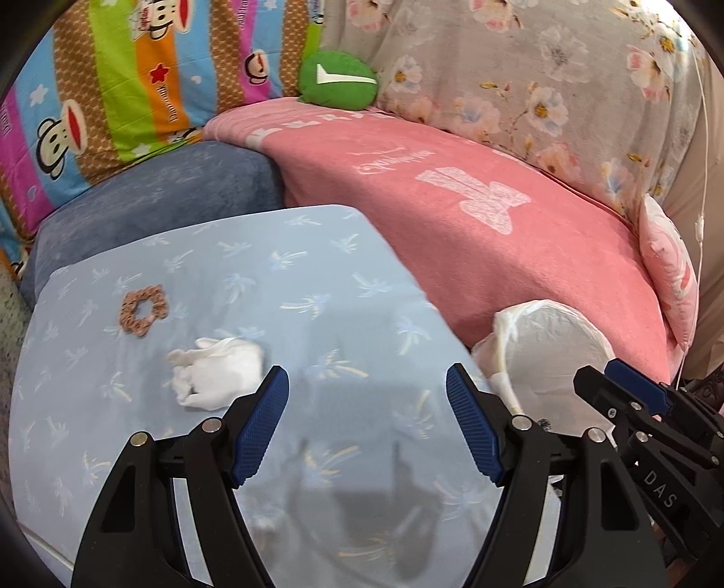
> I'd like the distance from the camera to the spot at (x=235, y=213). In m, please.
Maybe 0.638 meters.
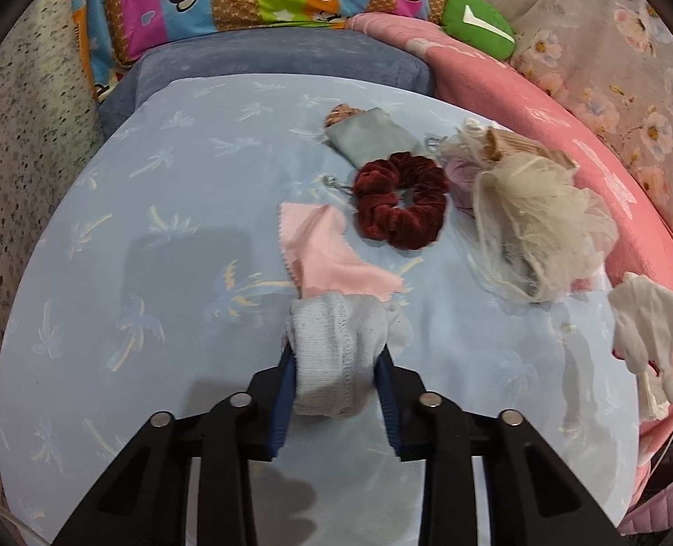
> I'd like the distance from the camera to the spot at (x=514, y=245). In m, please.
Maybe 0.177 meters.
